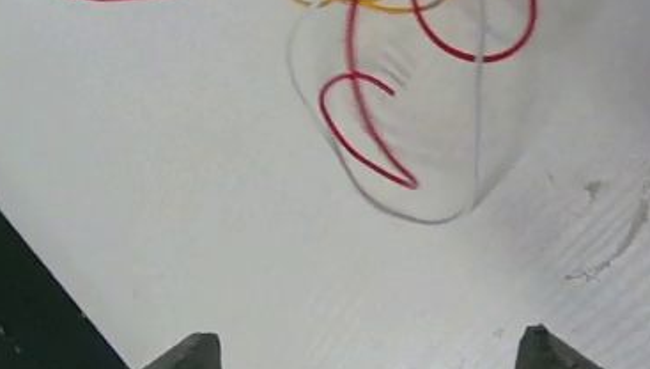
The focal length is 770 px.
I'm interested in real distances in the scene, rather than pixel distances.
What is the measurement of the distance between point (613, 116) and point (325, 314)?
0.14 meters

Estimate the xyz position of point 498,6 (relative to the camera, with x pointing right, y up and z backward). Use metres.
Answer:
(0.051, 0.053, -0.229)

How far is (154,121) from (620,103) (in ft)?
0.64

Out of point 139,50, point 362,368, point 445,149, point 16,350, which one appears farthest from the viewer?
point 16,350

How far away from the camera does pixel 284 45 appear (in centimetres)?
28.0

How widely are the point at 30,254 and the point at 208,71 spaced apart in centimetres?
17.6

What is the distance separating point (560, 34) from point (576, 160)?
0.04 metres

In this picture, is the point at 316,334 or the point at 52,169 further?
the point at 52,169

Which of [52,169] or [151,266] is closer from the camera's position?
[151,266]

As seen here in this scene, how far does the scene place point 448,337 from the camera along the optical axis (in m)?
0.27

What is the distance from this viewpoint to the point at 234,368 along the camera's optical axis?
0.34 meters

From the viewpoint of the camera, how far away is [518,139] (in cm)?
23.4

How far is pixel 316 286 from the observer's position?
0.30m

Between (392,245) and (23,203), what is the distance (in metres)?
0.23

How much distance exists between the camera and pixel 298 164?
0.29 metres

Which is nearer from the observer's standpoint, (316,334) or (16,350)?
(316,334)

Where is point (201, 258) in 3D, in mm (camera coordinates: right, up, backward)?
(-53, -32, -333)

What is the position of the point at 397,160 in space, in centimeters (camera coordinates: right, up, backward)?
(2.5, 0.8, -26.2)

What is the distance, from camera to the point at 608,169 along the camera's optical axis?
0.22 m

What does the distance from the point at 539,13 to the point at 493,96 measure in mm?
28

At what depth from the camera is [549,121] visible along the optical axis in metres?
0.23

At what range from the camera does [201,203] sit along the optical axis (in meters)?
0.33

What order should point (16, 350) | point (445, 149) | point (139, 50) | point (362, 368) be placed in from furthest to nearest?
point (16, 350) > point (139, 50) > point (362, 368) > point (445, 149)
